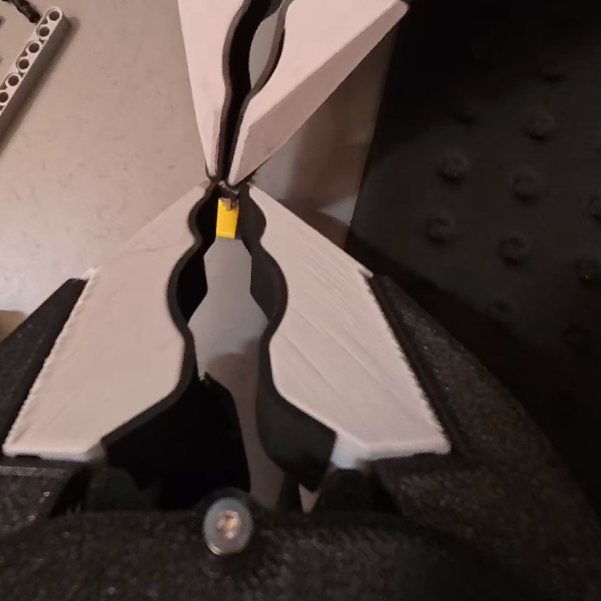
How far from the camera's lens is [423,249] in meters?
0.15

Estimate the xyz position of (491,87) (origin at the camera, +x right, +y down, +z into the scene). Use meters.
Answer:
(0.064, -0.075, 0.157)

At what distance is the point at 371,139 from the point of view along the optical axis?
17.3cm

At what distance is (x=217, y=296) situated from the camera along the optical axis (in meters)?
0.17

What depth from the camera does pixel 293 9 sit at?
96mm

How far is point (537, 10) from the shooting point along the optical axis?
158mm

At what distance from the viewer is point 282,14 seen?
9.7cm

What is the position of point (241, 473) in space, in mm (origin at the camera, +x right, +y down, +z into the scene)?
(-23, 58, 169)

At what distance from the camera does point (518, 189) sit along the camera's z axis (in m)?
0.16

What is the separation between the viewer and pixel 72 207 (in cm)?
16.6

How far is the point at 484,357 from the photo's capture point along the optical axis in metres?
0.16

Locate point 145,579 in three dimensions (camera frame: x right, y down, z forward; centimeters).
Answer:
(-1.7, 2.8, 5.0)
